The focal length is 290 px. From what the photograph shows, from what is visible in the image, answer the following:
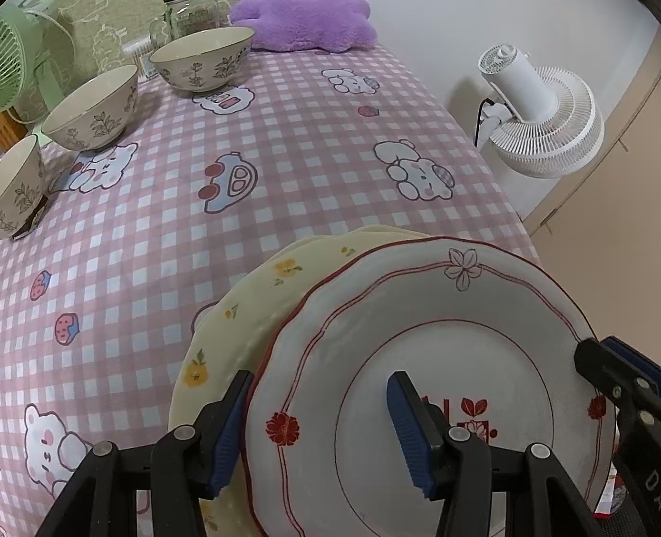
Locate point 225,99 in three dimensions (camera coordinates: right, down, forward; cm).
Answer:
(-11.6, -19.6, 27.8)

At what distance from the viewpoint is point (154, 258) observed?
0.597 ft

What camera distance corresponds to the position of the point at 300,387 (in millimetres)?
103

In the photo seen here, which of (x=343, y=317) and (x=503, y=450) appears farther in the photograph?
(x=343, y=317)

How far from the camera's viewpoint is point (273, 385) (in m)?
0.099

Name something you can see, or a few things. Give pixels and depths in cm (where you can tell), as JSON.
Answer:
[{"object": "purple plush cushion", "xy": [308, 17]}, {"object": "pink checked tablecloth", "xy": [222, 168], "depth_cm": 22.5}, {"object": "pale yellow flowered plate", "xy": [241, 320], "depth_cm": 12.5}]

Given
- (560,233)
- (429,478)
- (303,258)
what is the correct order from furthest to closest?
(560,233)
(303,258)
(429,478)

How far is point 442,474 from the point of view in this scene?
0.196ft

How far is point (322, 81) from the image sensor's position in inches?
12.17

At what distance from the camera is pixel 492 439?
0.108 metres

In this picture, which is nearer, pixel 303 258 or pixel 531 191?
pixel 303 258

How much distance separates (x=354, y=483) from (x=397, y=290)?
86 millimetres

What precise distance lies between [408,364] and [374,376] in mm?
17

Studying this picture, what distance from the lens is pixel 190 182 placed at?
0.216m

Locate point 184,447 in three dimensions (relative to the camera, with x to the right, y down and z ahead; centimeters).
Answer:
(-4.0, 4.8, 6.2)

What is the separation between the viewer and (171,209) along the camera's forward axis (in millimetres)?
203

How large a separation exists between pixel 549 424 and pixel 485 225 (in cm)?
16.6

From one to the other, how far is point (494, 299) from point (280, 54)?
1.429 ft
